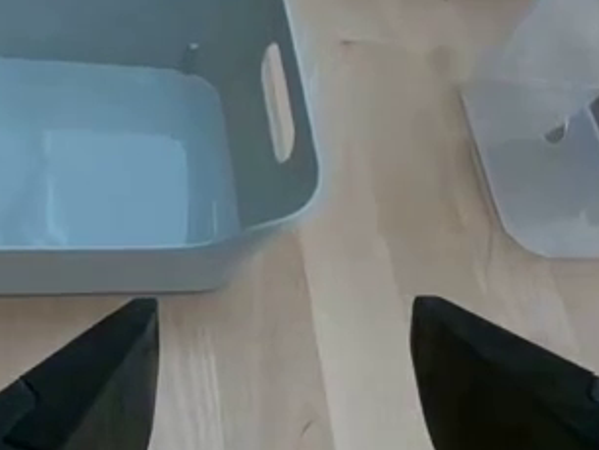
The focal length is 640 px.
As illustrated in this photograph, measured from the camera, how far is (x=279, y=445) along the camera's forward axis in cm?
26.3

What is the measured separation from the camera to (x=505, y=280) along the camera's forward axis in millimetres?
344

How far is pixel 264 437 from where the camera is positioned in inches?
10.30

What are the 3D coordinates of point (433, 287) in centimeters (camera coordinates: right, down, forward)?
(6.5, 3.1, 32.5)

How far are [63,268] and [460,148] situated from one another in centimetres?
24.1

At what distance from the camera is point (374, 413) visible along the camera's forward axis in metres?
0.28

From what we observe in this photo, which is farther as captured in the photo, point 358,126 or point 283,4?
point 358,126

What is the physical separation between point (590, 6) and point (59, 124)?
30.1 centimetres

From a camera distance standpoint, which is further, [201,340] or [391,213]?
[391,213]

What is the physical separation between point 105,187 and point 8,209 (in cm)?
4.4

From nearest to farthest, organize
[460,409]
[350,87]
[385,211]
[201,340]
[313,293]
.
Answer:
[460,409] < [201,340] < [313,293] < [385,211] < [350,87]

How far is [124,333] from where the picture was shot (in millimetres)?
87

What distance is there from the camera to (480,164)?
1.236 ft

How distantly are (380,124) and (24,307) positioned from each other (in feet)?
0.70

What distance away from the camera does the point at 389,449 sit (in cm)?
27.9

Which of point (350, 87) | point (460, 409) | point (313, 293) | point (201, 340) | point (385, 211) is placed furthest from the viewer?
point (350, 87)

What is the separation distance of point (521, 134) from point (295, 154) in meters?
0.15

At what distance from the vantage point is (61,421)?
6.2 cm

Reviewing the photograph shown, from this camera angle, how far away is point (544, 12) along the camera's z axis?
341 millimetres

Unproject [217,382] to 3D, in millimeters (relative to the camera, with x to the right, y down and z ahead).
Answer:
(-35, 66, 265)

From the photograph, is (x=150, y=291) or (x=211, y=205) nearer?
(x=150, y=291)

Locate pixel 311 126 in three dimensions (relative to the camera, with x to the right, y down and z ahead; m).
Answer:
(0.004, -0.036, 0.237)
